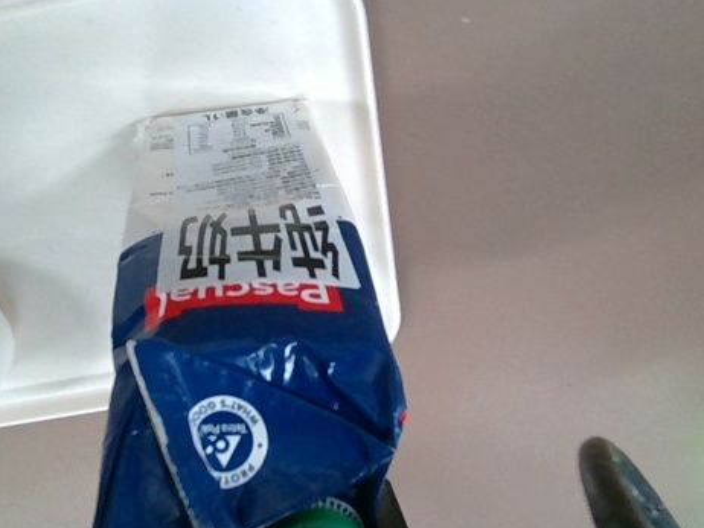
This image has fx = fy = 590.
(1) Along the viewing direction, how far away is the spot at column 691, row 435? Answer in cm. A rough figure will do.
Solution: Roughly 44 cm.
(2) In three-dimensional space, how far apart are the spot at column 87, row 34 and the tray near column 57, row 120? Answer in cm. A rough figure will do.
Solution: About 4 cm apart.
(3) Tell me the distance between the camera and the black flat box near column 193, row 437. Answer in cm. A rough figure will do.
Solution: I can't tell, because I don't see any black flat box.
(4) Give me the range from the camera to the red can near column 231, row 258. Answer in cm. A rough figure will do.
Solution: The camera can't see the red can from here.
(5) I want to know how far the spot at column 139, row 265 is from the carton near column 247, row 413. Answer in cm. A rough figure will do.
Solution: It's about 6 cm.
